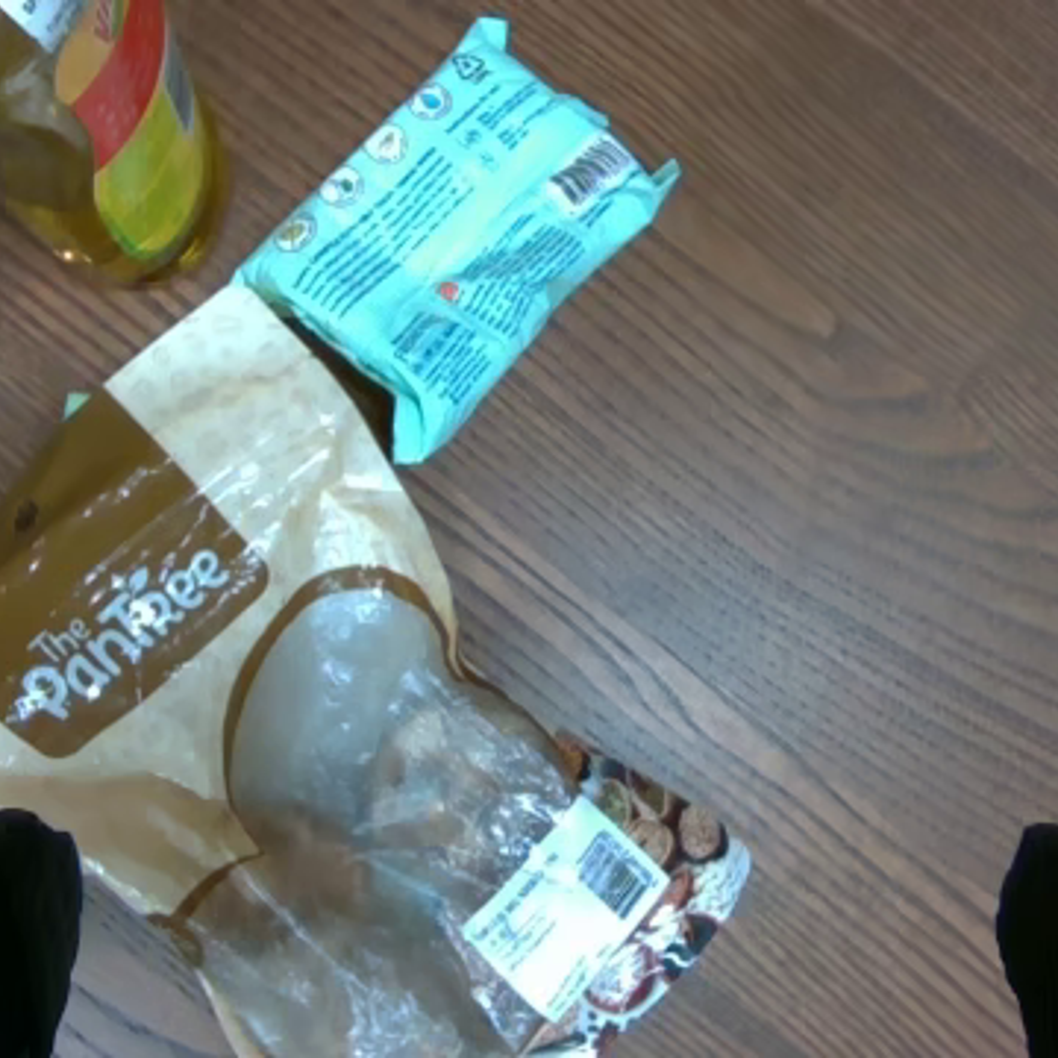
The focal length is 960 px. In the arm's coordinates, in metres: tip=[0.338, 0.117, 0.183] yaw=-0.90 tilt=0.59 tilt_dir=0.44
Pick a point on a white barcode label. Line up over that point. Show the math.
White barcode label: at (586, 886)
Going straight down, the gripper lands at: (431, 725)
Gap right in the image ≈ 0.042 m
Gap up in the image ≈ -0.042 m
Image right, in the arm's axes = (cos(yaw), sin(yaw)) = (cos(-0.90), sin(-0.90)) = (0.622, -0.783)
Image up, in the arm's axes = (-sin(yaw), cos(yaw)) = (0.783, 0.622)
Move = gap right × image right + gap up × image up = 0.042 × (0.622, -0.783) + (-0.042) × (0.783, 0.622) = (-0.007, -0.059) m
New position = tip + move = (0.338, 0.117) + (-0.007, -0.059) = (0.331, 0.058) m
Distance to move = √((-0.007)² + (-0.059)²) = 0.059 m
Lined up before the move (within 0.02 m)? 0.059 ≥ 0.02, so no
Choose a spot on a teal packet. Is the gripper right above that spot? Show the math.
Teal packet: at (427, 260)
Going straight down, the gripper lands at: (431, 725)
Gap right in the image ≈ -0.003 m
Gap up in the image ≈ 0.130 m
Image right, in the arm's axes = (cos(yaw), sin(yaw)) = (cos(-0.90), sin(-0.90)) = (0.622, -0.783)
Image up, in the arm's axes = (-sin(yaw), cos(yaw)) = (0.783, 0.622)
Move = gap right × image right + gap up × image up = -0.003 × (0.622, -0.783) + 0.130 × (0.783, 0.622) = (0.100, 0.083) m
New position = tip + move = (0.338, 0.117) + (0.100, 0.083) = (0.438, 0.200) m
Distance to move = √(0.100² + 0.083²) = 0.130 m
Lined up (within 0.02 m)? 0.130 ≥ 0.02, so no
